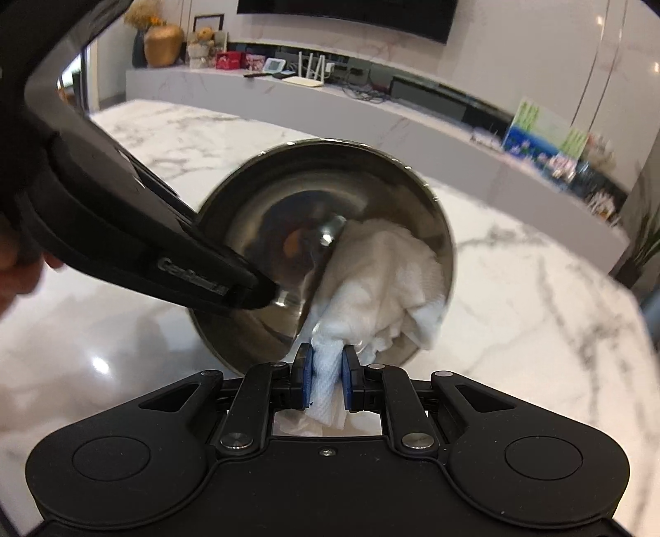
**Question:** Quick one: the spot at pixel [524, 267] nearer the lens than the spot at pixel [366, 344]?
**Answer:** No.

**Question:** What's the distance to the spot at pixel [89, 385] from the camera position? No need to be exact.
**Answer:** Roughly 5 inches.

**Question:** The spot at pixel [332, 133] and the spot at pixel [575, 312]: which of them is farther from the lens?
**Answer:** The spot at pixel [332, 133].

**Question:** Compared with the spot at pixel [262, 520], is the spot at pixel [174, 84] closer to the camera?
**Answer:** No.

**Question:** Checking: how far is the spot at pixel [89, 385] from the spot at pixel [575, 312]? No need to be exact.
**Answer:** Roughly 17 inches.

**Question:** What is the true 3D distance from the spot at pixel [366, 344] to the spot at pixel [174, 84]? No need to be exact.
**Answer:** Roughly 81 inches.

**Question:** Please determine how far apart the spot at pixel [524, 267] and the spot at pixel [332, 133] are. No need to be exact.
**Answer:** Roughly 47 inches.

